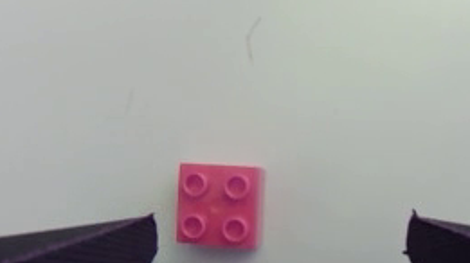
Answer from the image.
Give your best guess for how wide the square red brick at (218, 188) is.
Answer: 32 mm.
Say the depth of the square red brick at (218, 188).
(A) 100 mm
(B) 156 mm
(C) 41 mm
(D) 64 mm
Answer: B
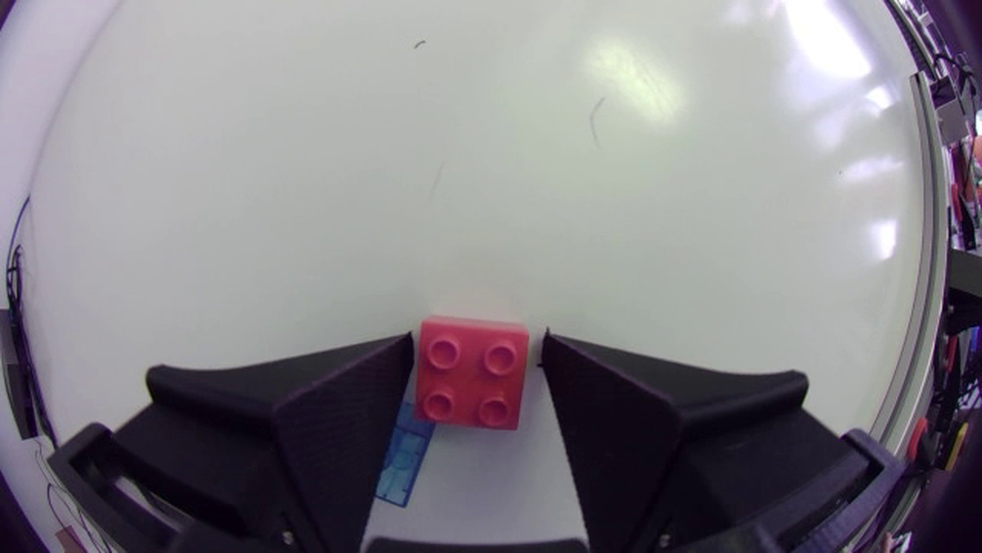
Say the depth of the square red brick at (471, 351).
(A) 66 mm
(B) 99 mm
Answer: B
